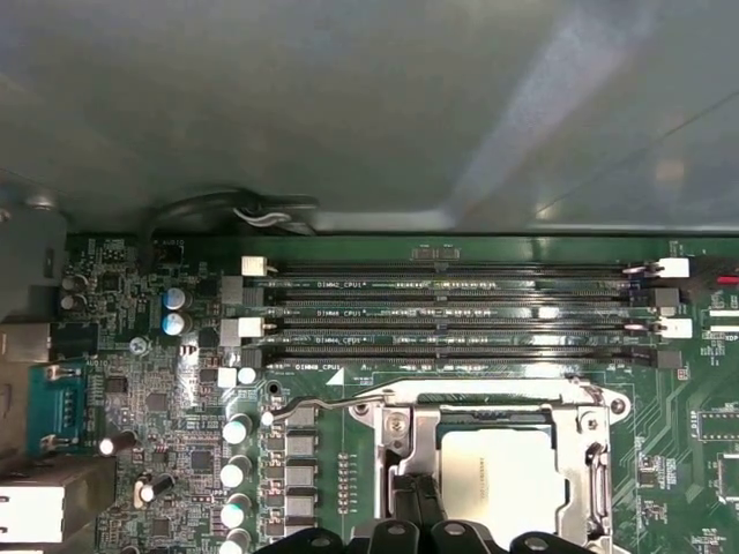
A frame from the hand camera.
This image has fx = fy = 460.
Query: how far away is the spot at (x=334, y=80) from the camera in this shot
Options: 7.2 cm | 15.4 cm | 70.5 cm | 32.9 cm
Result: 7.2 cm
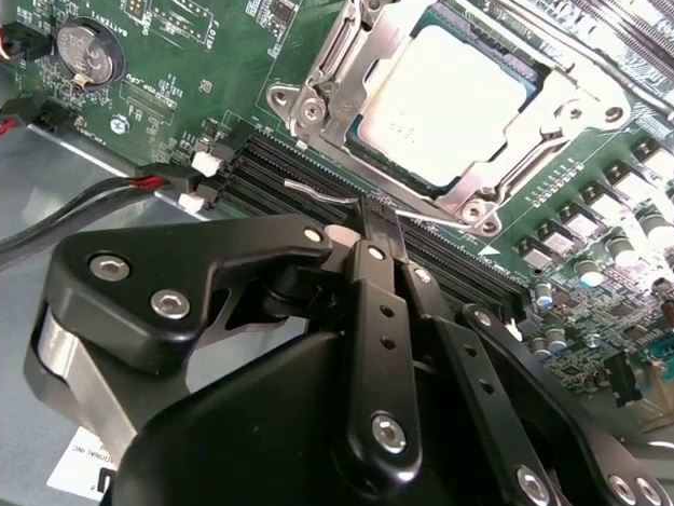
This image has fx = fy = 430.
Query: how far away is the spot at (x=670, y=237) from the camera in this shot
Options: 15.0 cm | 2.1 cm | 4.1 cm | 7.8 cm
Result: 15.0 cm
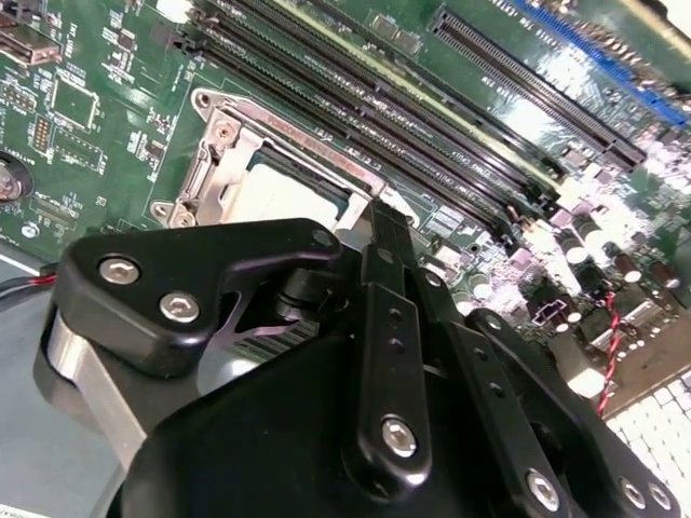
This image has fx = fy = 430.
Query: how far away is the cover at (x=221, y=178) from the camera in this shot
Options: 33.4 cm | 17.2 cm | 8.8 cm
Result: 17.2 cm
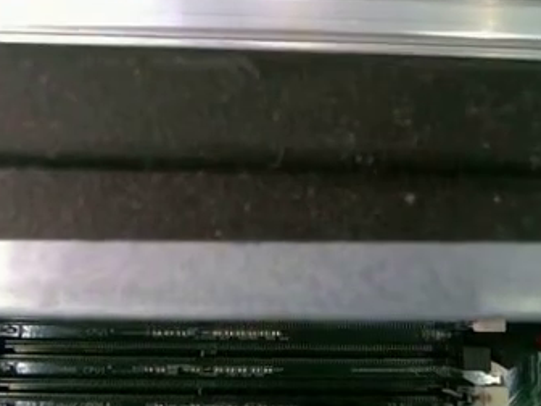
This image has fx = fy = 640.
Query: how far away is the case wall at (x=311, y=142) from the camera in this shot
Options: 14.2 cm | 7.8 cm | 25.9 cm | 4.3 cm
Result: 4.3 cm
